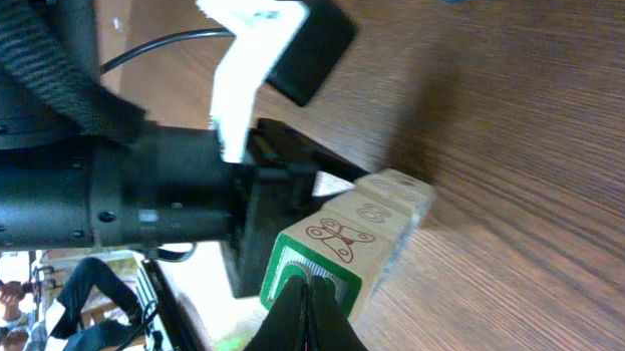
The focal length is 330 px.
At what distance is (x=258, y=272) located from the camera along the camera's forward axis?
0.140m

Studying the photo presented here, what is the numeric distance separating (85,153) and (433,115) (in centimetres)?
17.6

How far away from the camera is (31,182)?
4.51 inches

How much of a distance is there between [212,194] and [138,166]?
3.1cm

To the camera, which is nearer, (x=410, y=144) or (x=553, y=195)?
(x=553, y=195)

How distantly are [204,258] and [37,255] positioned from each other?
1.897 m

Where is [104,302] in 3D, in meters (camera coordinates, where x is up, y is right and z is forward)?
(-0.642, -1.049, 1.616)

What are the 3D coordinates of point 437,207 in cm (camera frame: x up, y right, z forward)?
(-1.8, 7.3, 19.1)

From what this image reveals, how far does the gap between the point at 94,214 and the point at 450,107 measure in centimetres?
18.3

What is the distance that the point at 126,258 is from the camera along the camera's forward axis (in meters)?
1.909

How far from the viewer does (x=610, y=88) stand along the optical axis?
5.46 inches

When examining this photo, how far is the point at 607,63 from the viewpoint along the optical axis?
14.0 cm

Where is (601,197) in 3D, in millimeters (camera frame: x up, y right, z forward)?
(-9, 123, 140)

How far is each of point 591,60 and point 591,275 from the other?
0.306ft

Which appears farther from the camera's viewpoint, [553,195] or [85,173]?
[553,195]

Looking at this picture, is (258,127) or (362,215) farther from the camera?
(258,127)

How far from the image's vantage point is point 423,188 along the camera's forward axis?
0.185 metres

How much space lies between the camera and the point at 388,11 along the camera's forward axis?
216mm

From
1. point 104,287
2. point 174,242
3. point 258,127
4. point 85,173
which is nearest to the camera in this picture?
point 85,173

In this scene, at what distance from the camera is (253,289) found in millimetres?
143

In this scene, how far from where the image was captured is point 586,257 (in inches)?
5.64

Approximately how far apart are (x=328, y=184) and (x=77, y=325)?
1792 mm

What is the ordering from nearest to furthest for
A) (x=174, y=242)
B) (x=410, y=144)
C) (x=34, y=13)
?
1. (x=34, y=13)
2. (x=174, y=242)
3. (x=410, y=144)
